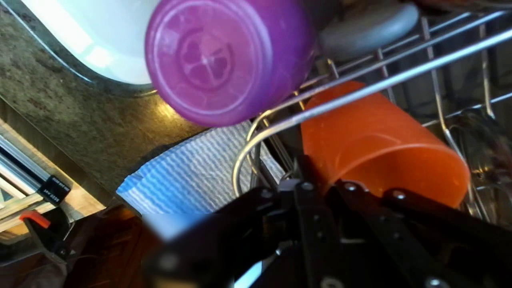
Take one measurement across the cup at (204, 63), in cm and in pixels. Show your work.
True span ≈ 7.5 cm
Opposite edges: (146, 63), (311, 63)
Apparent span = 311 - 146 = 165 px
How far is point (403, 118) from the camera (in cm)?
15.0
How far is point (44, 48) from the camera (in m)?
0.261
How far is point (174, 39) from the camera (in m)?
0.114
